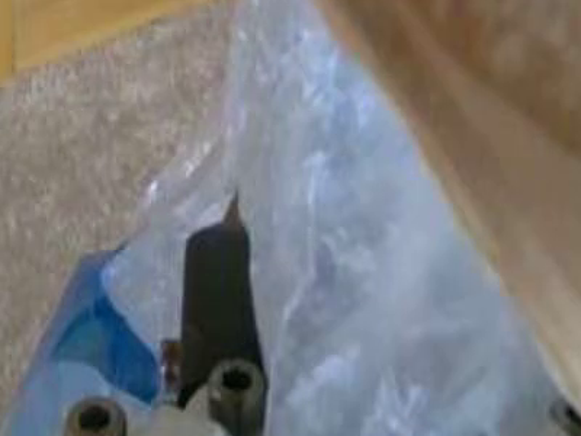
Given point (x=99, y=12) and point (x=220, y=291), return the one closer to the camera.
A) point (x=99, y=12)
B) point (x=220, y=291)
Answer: B
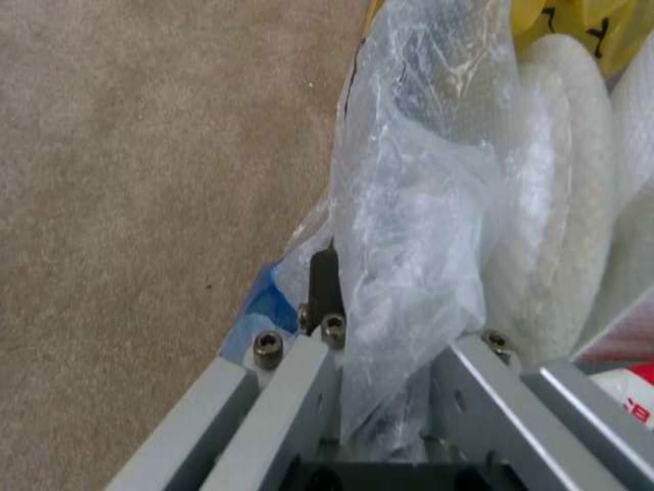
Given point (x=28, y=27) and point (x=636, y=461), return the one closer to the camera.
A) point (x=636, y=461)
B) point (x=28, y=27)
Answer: A
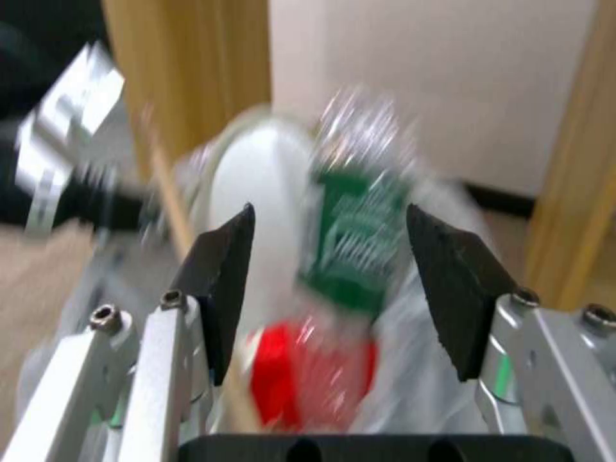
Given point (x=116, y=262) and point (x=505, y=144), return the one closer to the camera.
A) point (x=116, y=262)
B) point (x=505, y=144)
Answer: A
